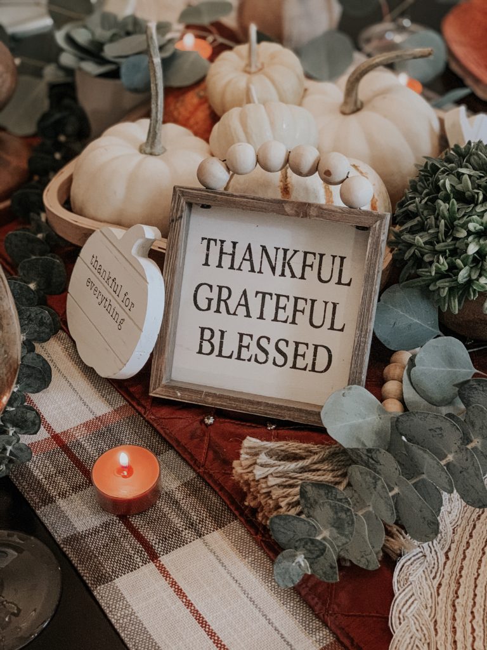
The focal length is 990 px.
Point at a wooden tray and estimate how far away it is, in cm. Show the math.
Pixel: (71, 219)
Endpoints: (44, 191), (163, 252)
Span in the image = sqrt((163 - 44)^2 + (252 - 191)^2) = 134 px
Real span: about 9.4 cm
Depth = focal length * real span / span in the image = 990 * 9.4 / 134 = 69.4 cm
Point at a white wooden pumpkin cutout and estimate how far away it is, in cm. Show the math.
Pixel: (115, 301)
Endpoints: (110, 378), (120, 229)
Span in the image = sqrt((120 - 110)^2 + (378 - 229)^2) = 149 px
Real span: about 9.3 cm
Depth = focal length * real span / span in the image = 990 * 9.3 / 149 = 61.8 cm
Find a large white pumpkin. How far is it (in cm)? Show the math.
Pixel: (307, 186)
Endpoints: (229, 183), (386, 190)
Span in the image = sqrt((386 - 229)^2 + (190 - 183)^2) = 157 px
Real span: about 10.3 cm
Depth = focal length * real span / span in the image = 990 * 10.3 / 157 = 64.9 cm
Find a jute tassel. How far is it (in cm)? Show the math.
Pixel: (286, 477)
Endpoints: (241, 455), (413, 542)
Span in the image = sqrt((413 - 241)^2 + (542 - 455)^2) = 193 px
Real span: about 11.2 cm
Depth = focal length * real span / span in the image = 990 * 11.2 / 193 = 57.5 cm
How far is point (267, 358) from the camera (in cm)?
62.1
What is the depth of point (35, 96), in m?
0.900
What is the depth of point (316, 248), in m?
0.611
